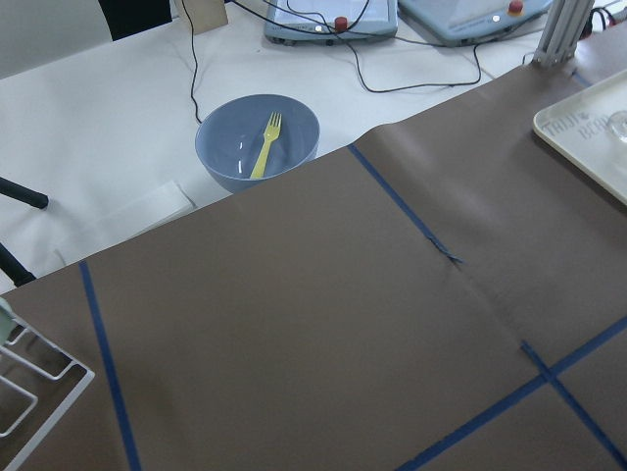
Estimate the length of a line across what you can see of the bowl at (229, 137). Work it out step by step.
True size ≈ 19.4 cm
Edge pixels: (201, 160), (313, 113)
Size in the image = sqrt((313 - 201)^2 + (160 - 113)^2) = 121 px
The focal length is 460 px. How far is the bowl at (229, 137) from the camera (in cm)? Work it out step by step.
Depth = focal length * true size / size in the image = 460 * 19.4 / 121 = 73.8 cm
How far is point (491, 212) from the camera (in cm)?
59.0
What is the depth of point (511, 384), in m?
0.46
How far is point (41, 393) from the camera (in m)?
0.47
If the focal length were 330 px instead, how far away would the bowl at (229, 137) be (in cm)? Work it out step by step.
Depth = focal length * true size / size in the image = 330 * 19.4 / 121 = 52.9 cm
